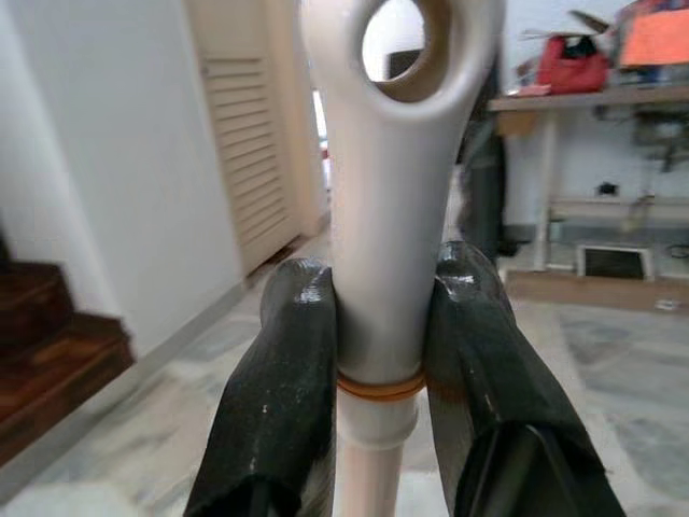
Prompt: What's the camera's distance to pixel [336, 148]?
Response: About 6.8 cm

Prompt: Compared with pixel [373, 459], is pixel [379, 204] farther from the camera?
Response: No

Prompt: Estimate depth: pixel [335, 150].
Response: About 6.8 cm

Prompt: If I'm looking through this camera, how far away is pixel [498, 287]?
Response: About 10.2 cm

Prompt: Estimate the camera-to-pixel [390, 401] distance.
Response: About 9.5 cm

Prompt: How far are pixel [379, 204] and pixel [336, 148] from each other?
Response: About 1.1 cm

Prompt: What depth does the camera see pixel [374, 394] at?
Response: About 9.2 cm

